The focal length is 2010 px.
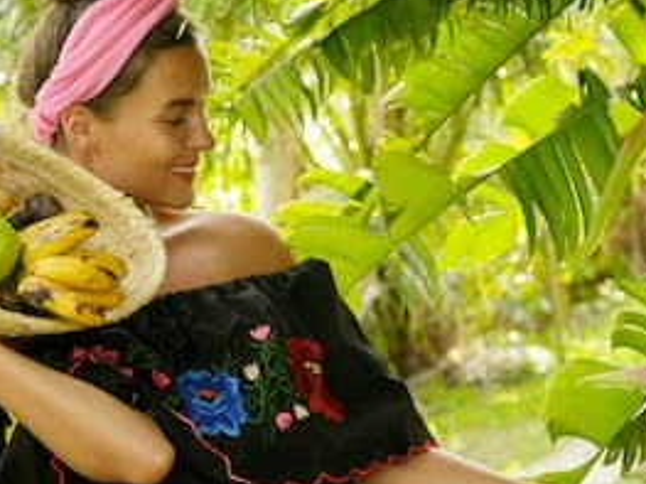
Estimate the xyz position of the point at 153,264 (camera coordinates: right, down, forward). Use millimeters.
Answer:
(-173, 23, 2070)

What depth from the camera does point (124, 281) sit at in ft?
6.78

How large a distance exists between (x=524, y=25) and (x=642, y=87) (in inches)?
11.1

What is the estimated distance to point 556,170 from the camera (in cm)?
259

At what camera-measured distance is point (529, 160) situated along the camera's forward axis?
2.57 metres

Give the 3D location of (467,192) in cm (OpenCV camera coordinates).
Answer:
(19, -6, 258)

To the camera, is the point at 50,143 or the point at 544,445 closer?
the point at 50,143

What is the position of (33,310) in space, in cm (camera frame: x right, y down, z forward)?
(-28, 7, 199)

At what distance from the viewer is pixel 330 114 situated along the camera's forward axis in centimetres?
822

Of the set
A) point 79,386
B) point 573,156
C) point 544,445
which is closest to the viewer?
point 79,386

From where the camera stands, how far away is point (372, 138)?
9167 millimetres

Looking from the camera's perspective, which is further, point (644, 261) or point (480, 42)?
point (644, 261)

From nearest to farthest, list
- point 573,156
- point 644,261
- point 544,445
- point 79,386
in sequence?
point 79,386
point 573,156
point 544,445
point 644,261

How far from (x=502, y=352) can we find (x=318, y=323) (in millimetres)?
9139

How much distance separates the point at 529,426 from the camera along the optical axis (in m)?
9.33

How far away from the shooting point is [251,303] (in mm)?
2160

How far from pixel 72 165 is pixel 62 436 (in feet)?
0.94

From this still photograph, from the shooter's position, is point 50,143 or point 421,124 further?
point 421,124

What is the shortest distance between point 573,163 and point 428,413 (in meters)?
7.93

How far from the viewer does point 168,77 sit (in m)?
2.19

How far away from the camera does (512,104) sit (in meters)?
2.76

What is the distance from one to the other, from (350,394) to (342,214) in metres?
0.54

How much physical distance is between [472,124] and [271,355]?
7.77 metres
